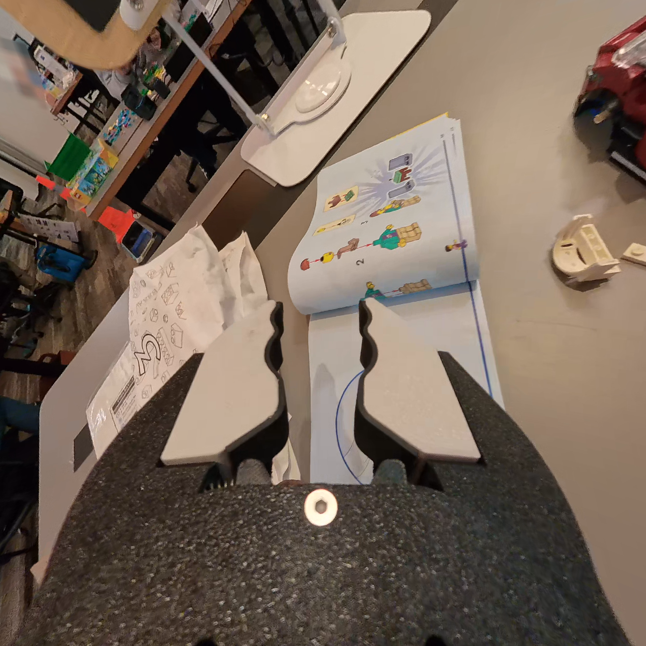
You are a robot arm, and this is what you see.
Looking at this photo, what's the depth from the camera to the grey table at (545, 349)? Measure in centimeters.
15.3 centimeters

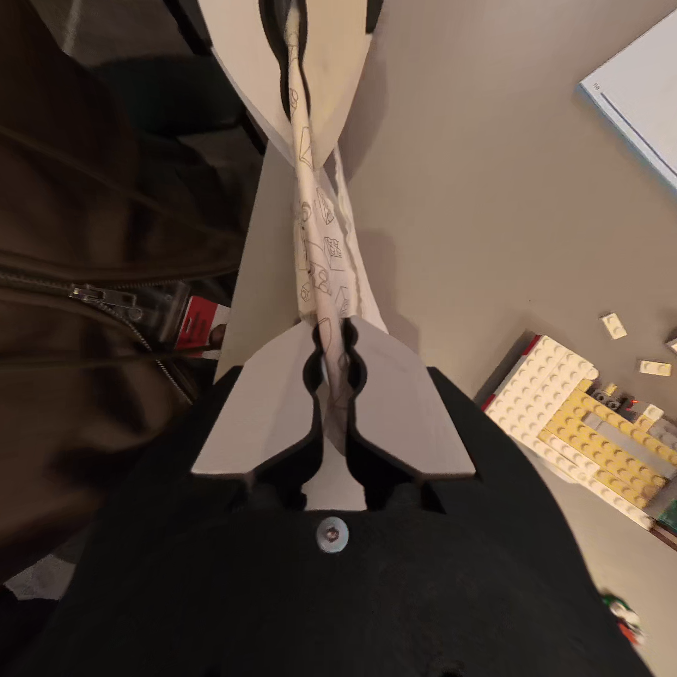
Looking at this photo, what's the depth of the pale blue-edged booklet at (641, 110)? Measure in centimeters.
18.7 centimeters

